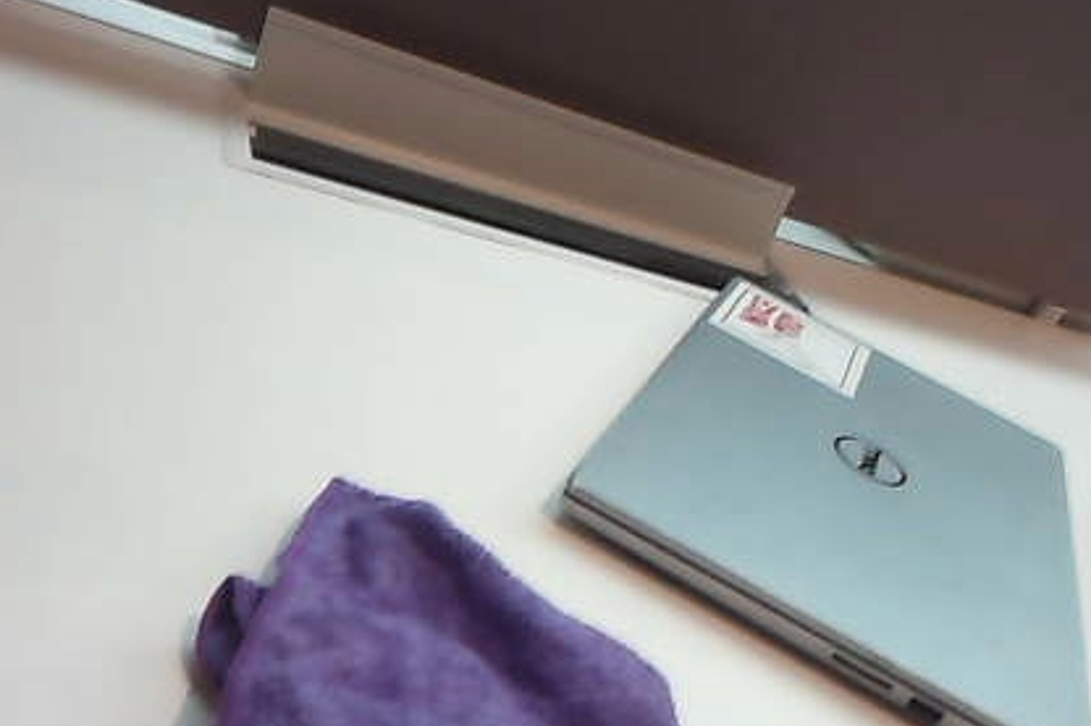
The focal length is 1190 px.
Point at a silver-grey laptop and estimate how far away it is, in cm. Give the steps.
Position in the image: (790, 470)
Endpoints: (643, 391), (1082, 638)
Apparent size = √((1082 - 643)² + (638 - 391)²) = 504 px
Actual size ≈ 22.3 cm
Distance from the camera = focal length · actual size / apparent size = 1190 · 22.3 / 504 = 52.7 cm
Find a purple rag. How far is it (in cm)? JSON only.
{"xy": [423, 719], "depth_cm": 30.6}
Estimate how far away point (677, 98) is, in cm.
80.9
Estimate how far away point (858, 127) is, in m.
0.859
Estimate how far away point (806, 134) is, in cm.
85.2
